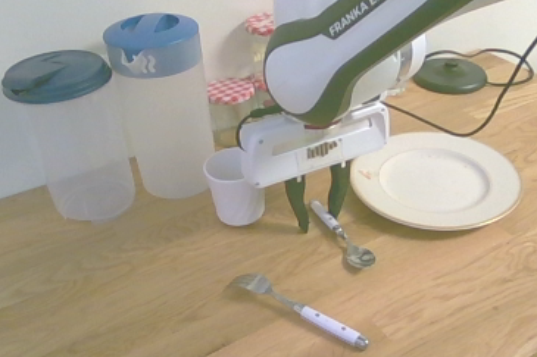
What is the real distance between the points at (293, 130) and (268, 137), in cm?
3.3
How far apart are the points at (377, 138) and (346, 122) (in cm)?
5.7
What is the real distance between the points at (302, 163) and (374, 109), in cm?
11.2
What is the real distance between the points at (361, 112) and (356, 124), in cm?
2.6
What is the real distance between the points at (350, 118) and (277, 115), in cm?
9.2
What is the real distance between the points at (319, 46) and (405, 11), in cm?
8.7
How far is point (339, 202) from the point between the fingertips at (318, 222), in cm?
4.3
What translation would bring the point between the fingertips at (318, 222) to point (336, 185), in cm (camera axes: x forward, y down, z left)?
-3.3, -5.0, -2.4
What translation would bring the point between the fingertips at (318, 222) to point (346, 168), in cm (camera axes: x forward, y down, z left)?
-3.9, -7.4, -3.8
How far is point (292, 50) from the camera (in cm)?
51.0
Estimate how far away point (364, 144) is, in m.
0.751
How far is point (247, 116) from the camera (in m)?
0.664
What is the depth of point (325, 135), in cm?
71.7
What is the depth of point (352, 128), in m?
0.732
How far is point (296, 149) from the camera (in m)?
0.701
